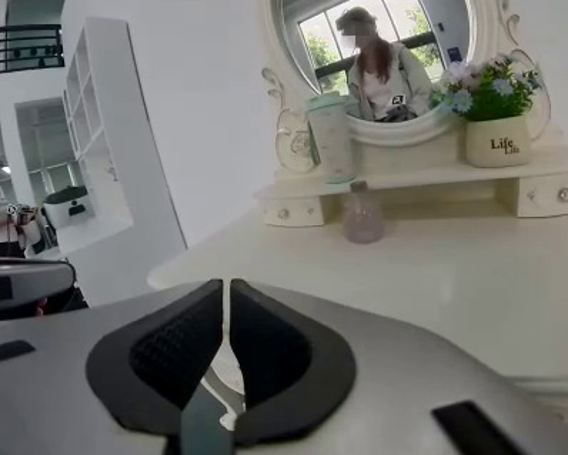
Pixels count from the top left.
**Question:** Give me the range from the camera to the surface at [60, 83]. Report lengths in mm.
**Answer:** around 1483 millimetres

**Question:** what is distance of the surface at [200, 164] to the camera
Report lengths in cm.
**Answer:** around 81.7 centimetres

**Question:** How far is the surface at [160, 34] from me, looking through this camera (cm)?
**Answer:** around 59.4 centimetres

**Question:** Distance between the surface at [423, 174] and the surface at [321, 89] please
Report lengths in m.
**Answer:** around 0.303 metres

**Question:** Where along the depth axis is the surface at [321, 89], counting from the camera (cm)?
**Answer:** around 47.1 centimetres

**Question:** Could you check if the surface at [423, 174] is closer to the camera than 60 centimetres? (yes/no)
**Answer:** yes

